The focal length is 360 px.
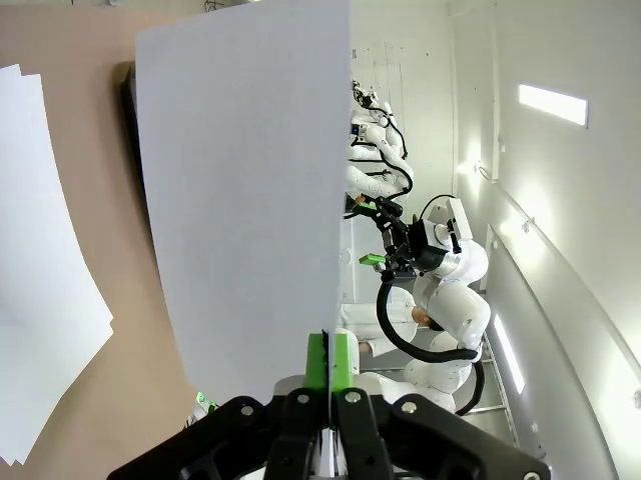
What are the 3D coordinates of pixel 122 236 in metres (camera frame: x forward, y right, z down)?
(0.397, -0.239, -0.008)

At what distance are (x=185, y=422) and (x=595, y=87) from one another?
2.71 metres

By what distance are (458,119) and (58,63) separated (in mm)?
5177

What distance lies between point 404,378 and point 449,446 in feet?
3.42

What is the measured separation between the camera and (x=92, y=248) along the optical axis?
0.34m

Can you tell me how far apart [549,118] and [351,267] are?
2.03 meters

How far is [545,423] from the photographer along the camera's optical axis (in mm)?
2444

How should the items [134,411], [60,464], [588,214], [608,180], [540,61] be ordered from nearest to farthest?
[60,464] → [134,411] → [608,180] → [588,214] → [540,61]

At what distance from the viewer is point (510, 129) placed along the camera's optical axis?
3.17m

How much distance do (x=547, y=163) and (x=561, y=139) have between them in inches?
11.89

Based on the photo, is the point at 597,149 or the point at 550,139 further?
the point at 550,139

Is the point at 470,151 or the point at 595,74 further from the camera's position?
the point at 470,151

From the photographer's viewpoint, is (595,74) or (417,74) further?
(417,74)

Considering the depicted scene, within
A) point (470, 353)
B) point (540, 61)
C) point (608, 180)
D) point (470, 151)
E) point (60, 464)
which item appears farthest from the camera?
point (470, 151)

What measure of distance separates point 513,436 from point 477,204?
2828 millimetres

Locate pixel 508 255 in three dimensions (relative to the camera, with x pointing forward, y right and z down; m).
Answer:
(3.451, 1.990, 0.131)

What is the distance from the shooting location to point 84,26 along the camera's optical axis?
0.966ft

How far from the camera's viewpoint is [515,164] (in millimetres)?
3151

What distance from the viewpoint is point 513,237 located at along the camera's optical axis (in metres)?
3.30

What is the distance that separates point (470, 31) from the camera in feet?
12.13

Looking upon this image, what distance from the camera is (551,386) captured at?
2450 mm

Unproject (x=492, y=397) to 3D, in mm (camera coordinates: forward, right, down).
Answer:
(3256, 1817, 1620)

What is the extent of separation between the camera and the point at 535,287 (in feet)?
9.36
